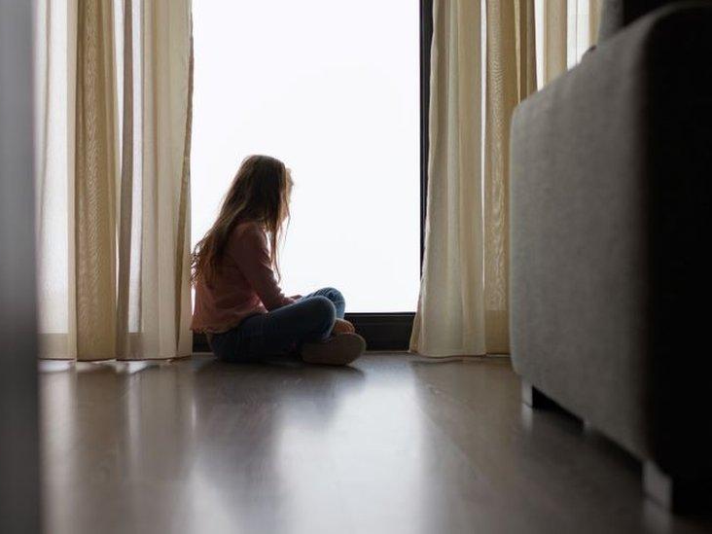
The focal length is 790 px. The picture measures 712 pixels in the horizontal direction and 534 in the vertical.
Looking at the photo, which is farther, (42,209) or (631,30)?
(42,209)

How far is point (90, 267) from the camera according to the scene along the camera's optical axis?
2.51m

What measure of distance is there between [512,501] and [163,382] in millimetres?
1276

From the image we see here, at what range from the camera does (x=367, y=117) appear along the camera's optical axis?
2.93 meters

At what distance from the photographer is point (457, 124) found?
2623 mm

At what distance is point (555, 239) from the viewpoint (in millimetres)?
1369

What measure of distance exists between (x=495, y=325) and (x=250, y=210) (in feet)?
2.91

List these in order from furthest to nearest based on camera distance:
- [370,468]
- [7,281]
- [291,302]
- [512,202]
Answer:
[291,302], [512,202], [370,468], [7,281]

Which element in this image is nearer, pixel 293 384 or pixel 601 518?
pixel 601 518

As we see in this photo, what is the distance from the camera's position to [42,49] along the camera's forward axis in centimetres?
247

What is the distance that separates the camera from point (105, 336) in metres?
2.51

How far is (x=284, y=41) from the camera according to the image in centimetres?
292

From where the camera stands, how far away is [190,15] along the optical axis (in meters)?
2.58

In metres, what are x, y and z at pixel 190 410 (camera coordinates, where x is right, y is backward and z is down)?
(-0.35, -1.65, 0.30)

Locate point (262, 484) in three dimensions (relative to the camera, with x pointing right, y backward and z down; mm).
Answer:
(-129, -1080, 299)

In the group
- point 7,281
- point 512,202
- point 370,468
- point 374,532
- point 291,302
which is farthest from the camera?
point 291,302

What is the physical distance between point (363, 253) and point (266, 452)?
5.63 ft

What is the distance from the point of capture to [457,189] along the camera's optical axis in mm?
2623

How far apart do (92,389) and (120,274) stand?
617 mm

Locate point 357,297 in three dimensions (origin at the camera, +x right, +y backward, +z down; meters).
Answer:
(0.01, -2.92, 0.11)

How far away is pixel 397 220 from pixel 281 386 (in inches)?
43.1

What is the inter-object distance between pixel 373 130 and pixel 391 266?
0.51m
